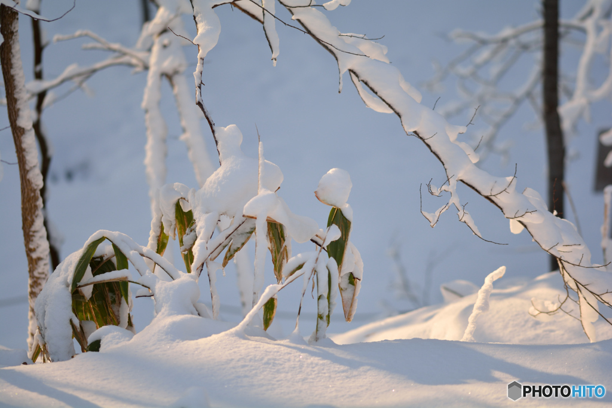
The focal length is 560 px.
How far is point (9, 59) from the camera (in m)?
1.408
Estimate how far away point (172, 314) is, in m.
0.960
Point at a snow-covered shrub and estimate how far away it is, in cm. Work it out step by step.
Pixel: (200, 247)
Edge pixels: (36, 306), (352, 210)
Size in pixels = √((352 - 36)² + (306 - 210)²) = 330 px
Actual size ≈ 63.1 cm
Distance = focal length · actual size / size in pixels = 560 · 63.1 / 330 = 107.1 cm
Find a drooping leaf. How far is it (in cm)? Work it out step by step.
Pixel: (100, 298)
Edge pixels: (85, 346), (106, 258)
Size in pixels = √((106 - 85)² + (346 - 258)²) = 90 px
Actual size ≈ 19.1 cm
Distance = focal length · actual size / size in pixels = 560 · 19.1 / 90 = 118.8 cm
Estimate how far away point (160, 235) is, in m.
1.247
